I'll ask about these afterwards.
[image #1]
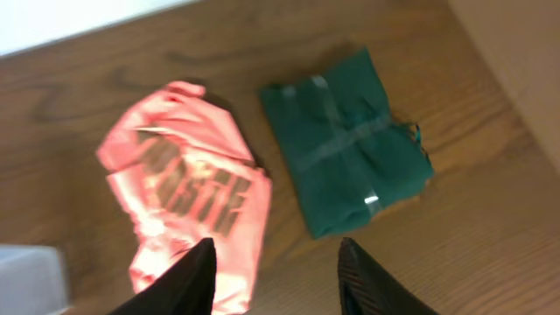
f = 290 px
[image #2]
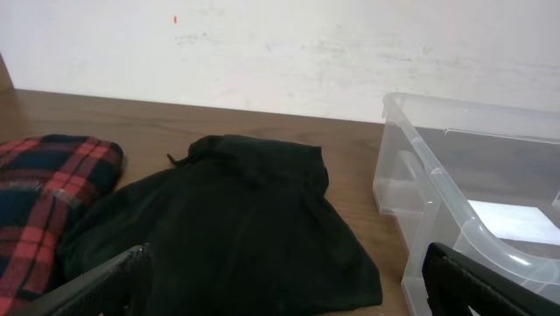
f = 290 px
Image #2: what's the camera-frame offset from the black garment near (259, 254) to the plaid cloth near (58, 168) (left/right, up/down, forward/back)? left: 23.3 centimetres, up: 7.5 centimetres and forward: 6.4 centimetres
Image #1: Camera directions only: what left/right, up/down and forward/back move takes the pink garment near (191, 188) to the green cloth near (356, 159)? right: 16.8 centimetres, up: 2.9 centimetres and forward: 1.8 centimetres
